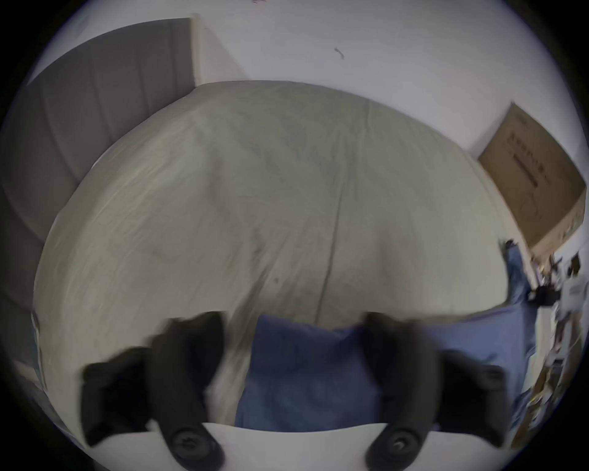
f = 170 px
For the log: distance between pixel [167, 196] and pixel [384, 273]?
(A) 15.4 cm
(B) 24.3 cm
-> B
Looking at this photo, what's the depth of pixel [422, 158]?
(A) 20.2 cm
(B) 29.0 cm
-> B
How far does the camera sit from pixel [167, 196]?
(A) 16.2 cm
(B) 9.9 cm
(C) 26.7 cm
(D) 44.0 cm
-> A
